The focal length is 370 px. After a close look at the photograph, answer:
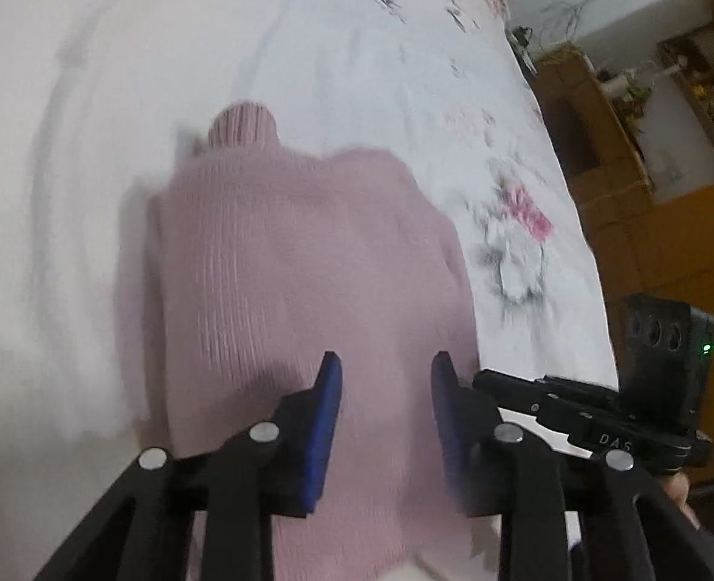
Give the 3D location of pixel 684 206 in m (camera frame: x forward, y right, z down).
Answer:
(1.232, 1.551, -0.384)

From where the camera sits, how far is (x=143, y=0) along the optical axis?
0.583 feet

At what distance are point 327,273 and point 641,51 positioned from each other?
2836mm

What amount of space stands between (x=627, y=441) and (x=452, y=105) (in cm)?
48.0

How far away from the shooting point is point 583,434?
6.24 inches

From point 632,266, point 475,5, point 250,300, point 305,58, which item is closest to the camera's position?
point 250,300

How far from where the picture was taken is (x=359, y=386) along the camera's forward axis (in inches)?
6.56

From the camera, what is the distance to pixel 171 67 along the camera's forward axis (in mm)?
189

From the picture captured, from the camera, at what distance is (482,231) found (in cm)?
40.9

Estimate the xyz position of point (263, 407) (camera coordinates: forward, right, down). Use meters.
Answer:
(0.128, -0.034, 0.042)

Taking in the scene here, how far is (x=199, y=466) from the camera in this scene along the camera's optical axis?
6.7 cm

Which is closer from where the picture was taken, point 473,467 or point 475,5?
point 473,467

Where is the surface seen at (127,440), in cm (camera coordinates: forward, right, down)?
(12.6, -9.7, 6.3)

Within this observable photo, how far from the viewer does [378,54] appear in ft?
1.282

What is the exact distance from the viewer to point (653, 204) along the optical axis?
1.360 meters

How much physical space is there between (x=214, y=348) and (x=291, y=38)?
0.310 metres

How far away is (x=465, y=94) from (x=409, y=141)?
25.2 centimetres

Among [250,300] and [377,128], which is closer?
[250,300]

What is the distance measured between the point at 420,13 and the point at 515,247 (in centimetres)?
47.0

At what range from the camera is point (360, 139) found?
31.7 cm

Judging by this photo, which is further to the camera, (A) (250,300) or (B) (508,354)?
(B) (508,354)

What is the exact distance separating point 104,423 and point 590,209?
2047 millimetres

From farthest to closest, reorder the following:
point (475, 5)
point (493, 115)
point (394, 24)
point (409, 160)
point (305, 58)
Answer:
point (475, 5)
point (493, 115)
point (394, 24)
point (409, 160)
point (305, 58)
